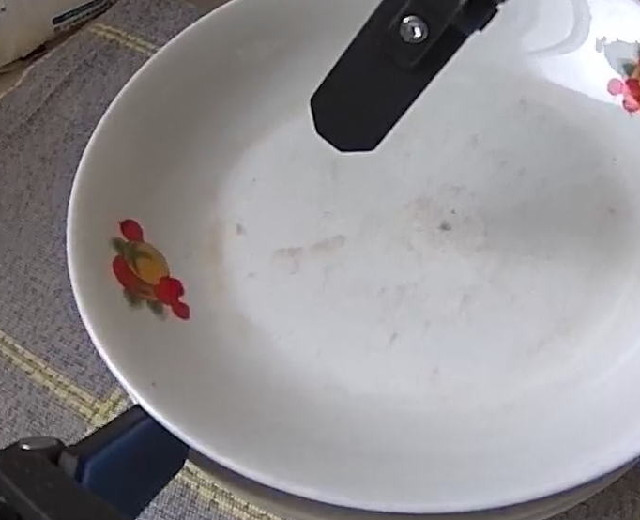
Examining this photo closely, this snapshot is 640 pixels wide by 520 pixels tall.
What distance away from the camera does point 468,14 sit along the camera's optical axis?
0.119 meters

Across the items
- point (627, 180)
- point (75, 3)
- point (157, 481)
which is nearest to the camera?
point (157, 481)

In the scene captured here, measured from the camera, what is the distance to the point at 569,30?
0.588 feet

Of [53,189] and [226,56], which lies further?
[53,189]

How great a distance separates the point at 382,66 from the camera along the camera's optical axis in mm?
135

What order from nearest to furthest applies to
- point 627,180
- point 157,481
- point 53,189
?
point 157,481
point 627,180
point 53,189

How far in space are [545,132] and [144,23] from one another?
21.1 cm

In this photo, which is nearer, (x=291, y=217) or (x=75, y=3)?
(x=291, y=217)

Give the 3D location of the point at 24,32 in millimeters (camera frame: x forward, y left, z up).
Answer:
(310, 148, 109)

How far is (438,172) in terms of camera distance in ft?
0.615

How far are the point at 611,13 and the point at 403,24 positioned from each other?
80mm

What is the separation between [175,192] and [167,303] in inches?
1.39

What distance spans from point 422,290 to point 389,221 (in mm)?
22

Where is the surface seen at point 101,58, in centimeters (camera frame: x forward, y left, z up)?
(30.7, 10.4, 9.2)

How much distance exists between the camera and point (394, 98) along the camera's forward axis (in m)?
0.139

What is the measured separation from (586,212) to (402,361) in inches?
2.36

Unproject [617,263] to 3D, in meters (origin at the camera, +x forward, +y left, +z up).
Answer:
(0.157, -0.071, -0.001)

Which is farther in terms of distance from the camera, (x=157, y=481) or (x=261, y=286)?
(x=261, y=286)

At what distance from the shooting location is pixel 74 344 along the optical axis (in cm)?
22.3

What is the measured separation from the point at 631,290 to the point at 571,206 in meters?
0.029

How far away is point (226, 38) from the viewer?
19.0 cm

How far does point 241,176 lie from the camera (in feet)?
0.616

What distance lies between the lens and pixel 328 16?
19.8 centimetres
